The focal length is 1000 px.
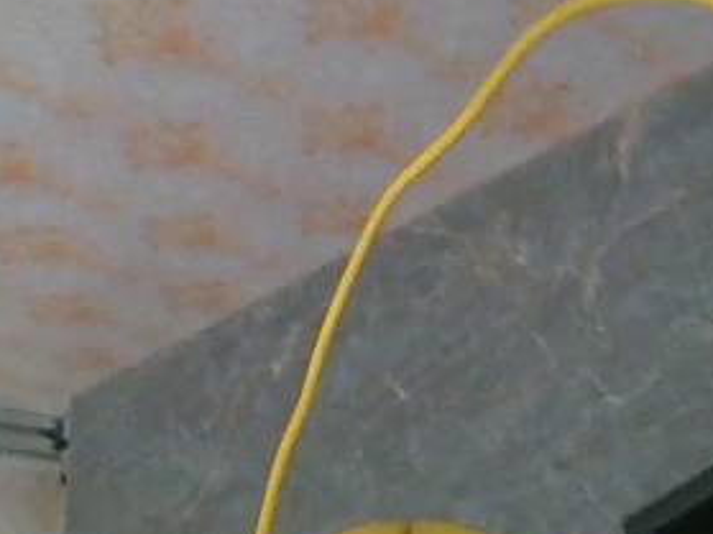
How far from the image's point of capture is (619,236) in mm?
501

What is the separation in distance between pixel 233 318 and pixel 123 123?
0.243m

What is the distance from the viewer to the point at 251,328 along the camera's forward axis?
2.310 ft

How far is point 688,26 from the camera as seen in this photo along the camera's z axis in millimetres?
463

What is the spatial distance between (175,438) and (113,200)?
228mm

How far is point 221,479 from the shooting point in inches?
27.04

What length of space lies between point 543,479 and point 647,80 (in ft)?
0.683

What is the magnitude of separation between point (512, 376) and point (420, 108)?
149 mm

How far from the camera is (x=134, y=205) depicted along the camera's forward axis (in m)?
0.584

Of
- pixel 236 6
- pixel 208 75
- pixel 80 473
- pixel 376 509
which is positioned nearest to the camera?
pixel 236 6

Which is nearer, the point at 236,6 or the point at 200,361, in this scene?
the point at 236,6

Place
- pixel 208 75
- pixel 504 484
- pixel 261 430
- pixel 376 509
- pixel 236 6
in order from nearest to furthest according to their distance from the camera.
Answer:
pixel 236 6 < pixel 208 75 < pixel 504 484 < pixel 376 509 < pixel 261 430

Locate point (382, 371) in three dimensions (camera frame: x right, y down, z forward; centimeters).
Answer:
(1.6, 6.2, 60.1)

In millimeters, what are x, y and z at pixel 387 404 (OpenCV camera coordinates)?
(19, 80, 593)

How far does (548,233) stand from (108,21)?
0.250m

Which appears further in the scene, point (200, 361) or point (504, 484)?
point (200, 361)

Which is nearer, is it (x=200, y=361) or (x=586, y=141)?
(x=586, y=141)

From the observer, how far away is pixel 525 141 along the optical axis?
544mm

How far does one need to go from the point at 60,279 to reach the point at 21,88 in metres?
0.213

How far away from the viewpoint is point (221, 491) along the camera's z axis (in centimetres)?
68.4

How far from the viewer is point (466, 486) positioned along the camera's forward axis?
53.5 cm

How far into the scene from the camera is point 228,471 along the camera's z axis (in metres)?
0.684

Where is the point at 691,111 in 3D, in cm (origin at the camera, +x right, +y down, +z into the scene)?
(16.8, -7.8, 48.7)
